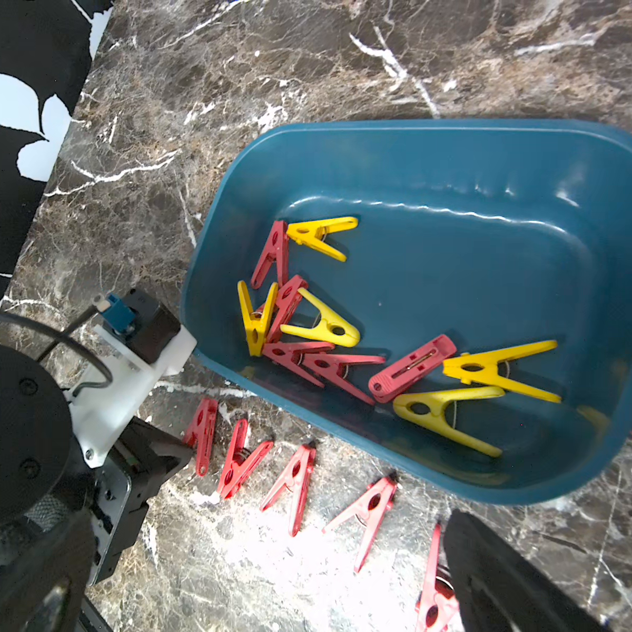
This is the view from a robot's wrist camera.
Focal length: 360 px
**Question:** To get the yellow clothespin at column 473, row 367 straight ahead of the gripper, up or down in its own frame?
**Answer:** It's down.

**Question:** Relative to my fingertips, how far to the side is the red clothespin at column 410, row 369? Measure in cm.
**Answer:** Estimate: 8.5 cm to the right.

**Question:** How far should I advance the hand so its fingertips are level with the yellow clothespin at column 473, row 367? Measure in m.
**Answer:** About 0.115 m, forward only.

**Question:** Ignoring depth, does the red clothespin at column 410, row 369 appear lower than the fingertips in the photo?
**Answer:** No.

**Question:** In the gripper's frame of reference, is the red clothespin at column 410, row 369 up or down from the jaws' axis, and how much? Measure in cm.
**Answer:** Move 3.0 cm down.

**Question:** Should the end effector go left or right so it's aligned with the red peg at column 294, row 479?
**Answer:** Right, that's it.

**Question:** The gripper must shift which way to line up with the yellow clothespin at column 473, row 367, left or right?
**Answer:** Hmm, right.

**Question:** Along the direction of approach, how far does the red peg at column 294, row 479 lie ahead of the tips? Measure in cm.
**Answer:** 11.3 cm more.

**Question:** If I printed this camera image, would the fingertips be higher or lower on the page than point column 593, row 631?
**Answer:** The fingertips are higher in the camera image.

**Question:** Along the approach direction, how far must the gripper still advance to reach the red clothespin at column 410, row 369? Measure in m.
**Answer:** 0.117 m along the approach axis.

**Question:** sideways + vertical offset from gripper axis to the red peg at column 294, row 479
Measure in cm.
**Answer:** Go 1.8 cm to the right and 11.1 cm down.

